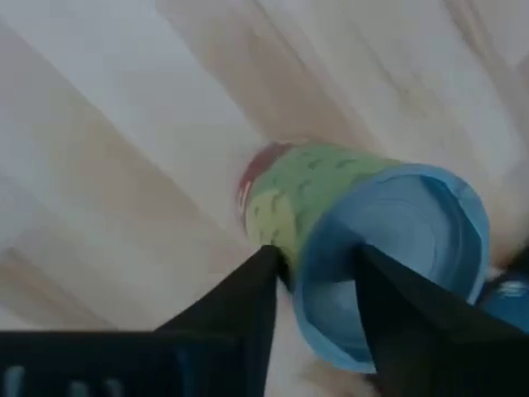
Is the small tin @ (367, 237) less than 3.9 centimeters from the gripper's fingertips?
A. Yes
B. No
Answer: A
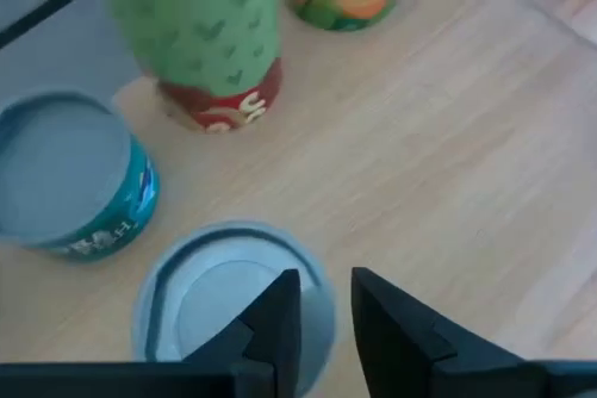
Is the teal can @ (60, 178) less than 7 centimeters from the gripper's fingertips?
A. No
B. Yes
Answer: A
